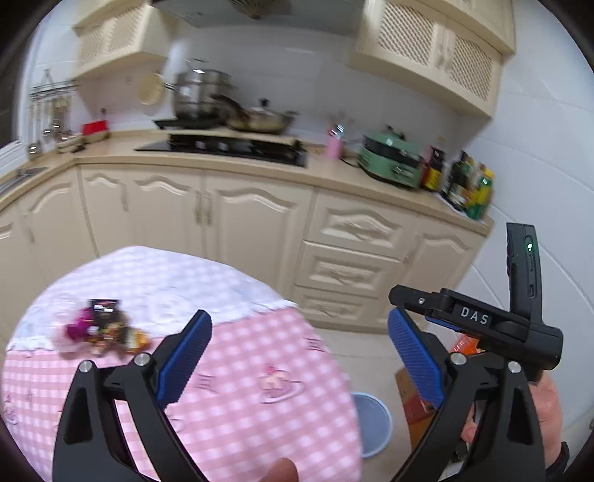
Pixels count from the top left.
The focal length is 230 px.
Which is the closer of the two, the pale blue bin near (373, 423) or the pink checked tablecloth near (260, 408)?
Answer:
the pink checked tablecloth
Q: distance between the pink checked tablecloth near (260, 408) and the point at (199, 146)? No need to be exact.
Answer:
89 cm
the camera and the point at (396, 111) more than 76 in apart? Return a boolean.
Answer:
false
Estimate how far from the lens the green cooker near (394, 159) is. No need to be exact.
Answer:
79 cm
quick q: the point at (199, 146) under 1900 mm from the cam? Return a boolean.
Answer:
true
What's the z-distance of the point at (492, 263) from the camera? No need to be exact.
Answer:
74 cm
